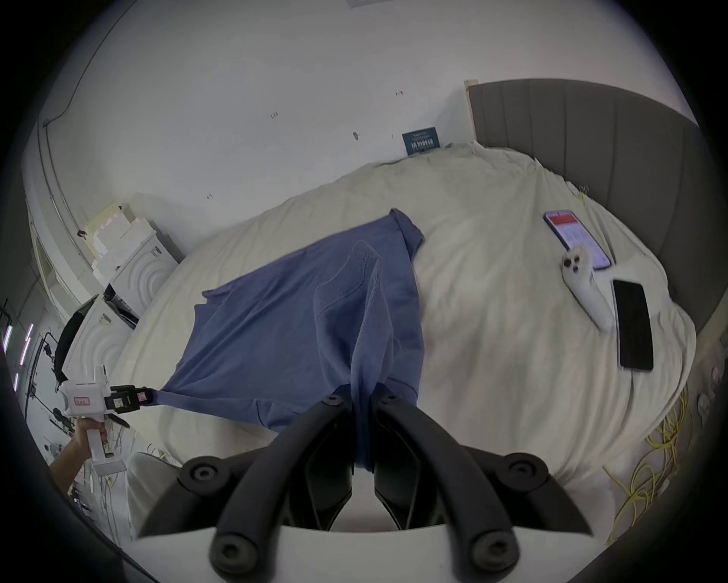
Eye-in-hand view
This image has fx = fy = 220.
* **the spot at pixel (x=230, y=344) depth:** 36.2 centimeters
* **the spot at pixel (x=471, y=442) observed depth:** 16.9 centimeters
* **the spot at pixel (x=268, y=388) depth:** 27.0 centimeters
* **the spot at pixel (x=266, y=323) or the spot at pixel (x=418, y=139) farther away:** The spot at pixel (x=418, y=139)
